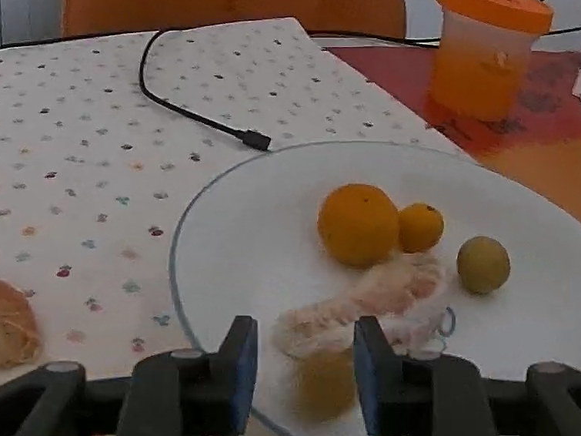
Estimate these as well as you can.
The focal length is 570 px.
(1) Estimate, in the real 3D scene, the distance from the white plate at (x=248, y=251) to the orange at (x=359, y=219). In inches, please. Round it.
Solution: 2 in
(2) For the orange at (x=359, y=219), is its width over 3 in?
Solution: Nope
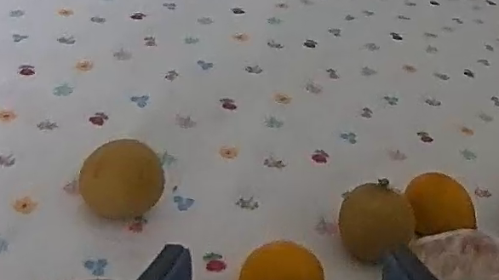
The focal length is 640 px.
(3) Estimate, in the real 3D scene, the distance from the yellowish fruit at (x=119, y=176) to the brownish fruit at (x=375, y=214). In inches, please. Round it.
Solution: 3 in
